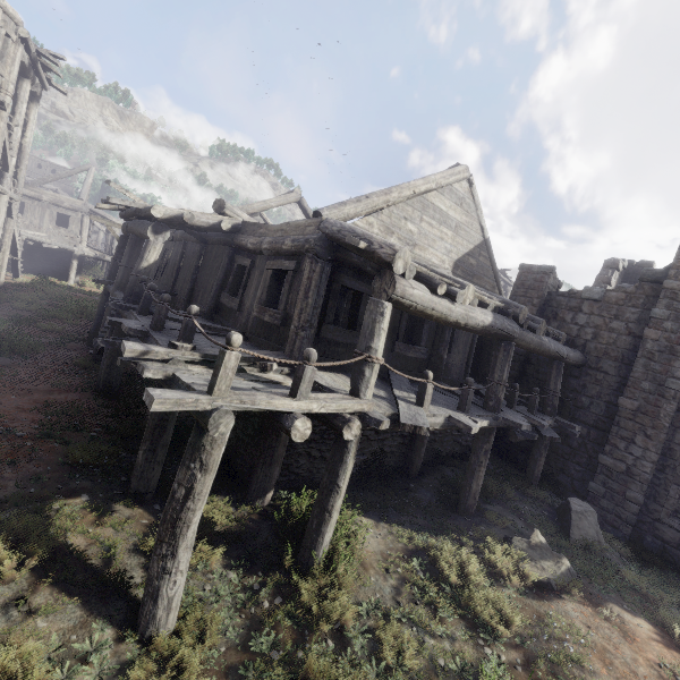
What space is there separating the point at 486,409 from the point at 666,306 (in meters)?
7.66

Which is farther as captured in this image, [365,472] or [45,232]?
[45,232]

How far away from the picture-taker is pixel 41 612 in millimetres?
4082

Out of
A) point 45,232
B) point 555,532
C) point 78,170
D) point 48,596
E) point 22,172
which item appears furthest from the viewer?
point 78,170

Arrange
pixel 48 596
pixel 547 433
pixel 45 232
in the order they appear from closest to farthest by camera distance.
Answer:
pixel 48 596 → pixel 547 433 → pixel 45 232

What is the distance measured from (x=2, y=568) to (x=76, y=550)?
0.78m

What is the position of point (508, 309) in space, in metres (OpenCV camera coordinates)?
(4.07, -0.74, 8.73)

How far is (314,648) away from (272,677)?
64 centimetres

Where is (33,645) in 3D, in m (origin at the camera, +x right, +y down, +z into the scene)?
(-3.10, 3.08, 3.75)

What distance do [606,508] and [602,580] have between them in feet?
17.9

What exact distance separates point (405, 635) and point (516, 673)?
1.59 meters

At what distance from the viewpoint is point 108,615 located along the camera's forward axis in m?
4.45

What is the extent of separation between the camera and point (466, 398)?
7.87 metres

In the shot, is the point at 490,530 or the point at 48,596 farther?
the point at 490,530

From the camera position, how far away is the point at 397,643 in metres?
5.11

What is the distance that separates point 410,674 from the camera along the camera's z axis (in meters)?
4.72

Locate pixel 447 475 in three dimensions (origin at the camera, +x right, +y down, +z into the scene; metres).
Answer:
(3.22, 4.06, 10.94)

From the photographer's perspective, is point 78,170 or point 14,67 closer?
point 14,67

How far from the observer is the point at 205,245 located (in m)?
12.7

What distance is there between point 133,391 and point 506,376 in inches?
397

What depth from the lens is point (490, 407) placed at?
28.9 feet

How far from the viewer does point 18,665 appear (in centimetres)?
359

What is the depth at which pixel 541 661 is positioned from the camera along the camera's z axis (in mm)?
5279
